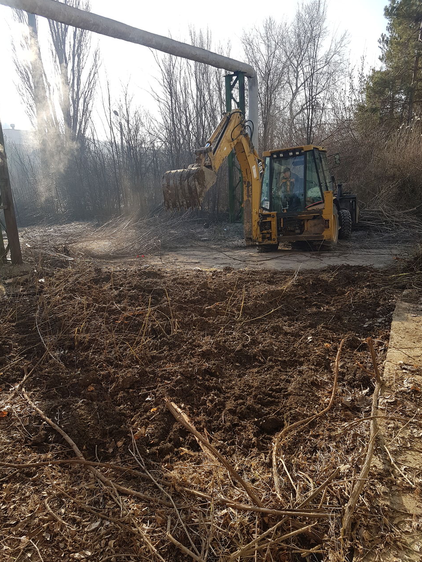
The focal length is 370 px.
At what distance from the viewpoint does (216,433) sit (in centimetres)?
229

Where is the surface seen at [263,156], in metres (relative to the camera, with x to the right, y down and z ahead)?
(1.20, -2.84, 8.32)

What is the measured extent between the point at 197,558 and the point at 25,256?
704 cm

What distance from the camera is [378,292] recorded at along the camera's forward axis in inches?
190

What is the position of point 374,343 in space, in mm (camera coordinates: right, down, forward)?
(1536, 586, 3427)

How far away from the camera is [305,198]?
7.98 metres

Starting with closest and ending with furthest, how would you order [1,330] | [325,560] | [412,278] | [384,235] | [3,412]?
[325,560]
[3,412]
[1,330]
[412,278]
[384,235]

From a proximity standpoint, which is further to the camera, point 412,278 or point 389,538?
point 412,278

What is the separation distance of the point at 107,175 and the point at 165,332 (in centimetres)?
1413

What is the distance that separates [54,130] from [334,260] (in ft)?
54.2

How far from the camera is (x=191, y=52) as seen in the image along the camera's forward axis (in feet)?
29.4

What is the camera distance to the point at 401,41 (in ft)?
51.3

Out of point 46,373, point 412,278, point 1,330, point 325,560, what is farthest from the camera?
point 412,278

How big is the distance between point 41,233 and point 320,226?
8761 millimetres

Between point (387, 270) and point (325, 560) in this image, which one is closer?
point (325, 560)

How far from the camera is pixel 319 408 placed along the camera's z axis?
2.51 meters

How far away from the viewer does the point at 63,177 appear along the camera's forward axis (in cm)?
1731

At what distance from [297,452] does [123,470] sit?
0.99m

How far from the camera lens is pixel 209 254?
8.73m

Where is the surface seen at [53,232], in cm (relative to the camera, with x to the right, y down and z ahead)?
(-505, -155, 1173)

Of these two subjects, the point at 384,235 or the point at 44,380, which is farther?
the point at 384,235

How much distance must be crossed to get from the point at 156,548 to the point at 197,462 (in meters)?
0.54

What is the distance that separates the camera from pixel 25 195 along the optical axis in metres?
18.4
